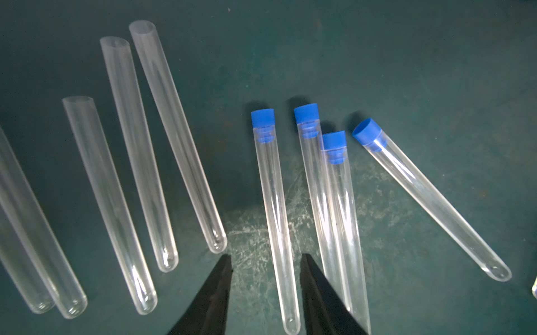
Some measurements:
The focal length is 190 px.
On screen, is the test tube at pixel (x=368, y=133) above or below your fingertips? above
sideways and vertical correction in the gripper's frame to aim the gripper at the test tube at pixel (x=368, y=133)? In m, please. 0.068 to the right, 0.048 up
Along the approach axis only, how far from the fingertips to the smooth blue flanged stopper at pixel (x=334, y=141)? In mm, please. 58
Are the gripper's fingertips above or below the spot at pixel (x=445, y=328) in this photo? above
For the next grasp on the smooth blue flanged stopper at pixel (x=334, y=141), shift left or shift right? right
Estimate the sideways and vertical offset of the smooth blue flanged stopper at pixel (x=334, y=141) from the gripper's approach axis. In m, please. 0.046 to the right, 0.043 up
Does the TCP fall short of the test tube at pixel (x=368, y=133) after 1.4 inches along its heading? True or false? true
